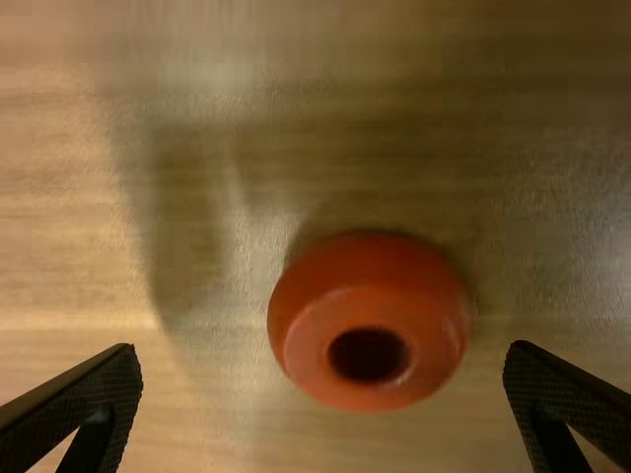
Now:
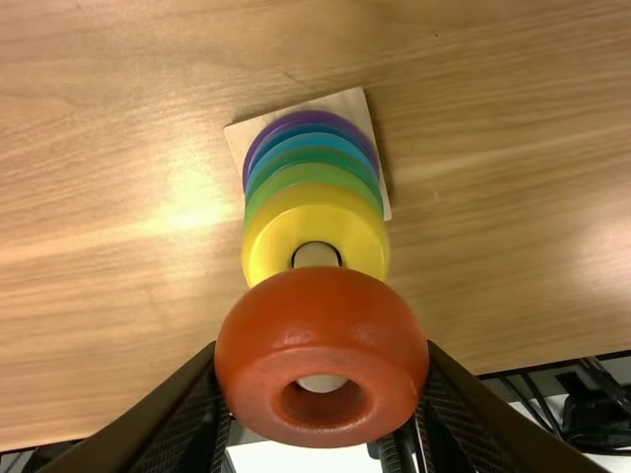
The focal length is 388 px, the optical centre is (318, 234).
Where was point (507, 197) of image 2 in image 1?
out of view
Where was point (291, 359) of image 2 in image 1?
moved
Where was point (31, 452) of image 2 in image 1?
out of view
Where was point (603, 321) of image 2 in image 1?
out of view
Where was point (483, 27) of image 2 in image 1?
out of view
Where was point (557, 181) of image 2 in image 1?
out of view
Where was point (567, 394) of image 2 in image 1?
out of view
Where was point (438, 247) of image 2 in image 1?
out of view
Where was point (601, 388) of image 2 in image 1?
out of view
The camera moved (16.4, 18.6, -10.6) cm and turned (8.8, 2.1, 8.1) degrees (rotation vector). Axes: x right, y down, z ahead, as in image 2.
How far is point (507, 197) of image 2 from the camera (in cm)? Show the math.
In image 1: out of view, so can't triangulate
Depth by eye ≈ 26.3 cm
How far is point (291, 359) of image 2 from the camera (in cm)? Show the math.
In image 1: it moved, so can't triangulate
Depth by eye ≈ 6.9 cm
